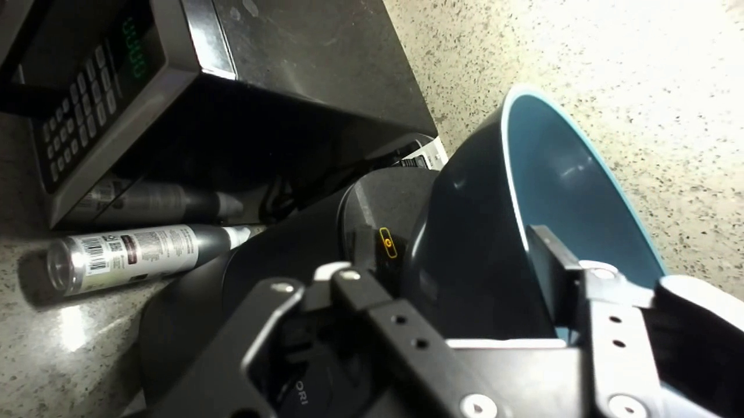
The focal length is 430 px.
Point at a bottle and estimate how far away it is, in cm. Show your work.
Pixel: (140, 255)
Opposite edges: (147, 228), (158, 276)
Apparent size = √((158 − 147)² + (276 − 228)²) = 49 px
True size ≈ 4.9 cm
Distance from the camera = focal length × true size ÷ apparent size = 430 × 4.9 ÷ 49 = 43.0 cm
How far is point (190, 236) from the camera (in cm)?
45.7
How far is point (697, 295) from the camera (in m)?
0.113
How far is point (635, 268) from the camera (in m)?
0.272
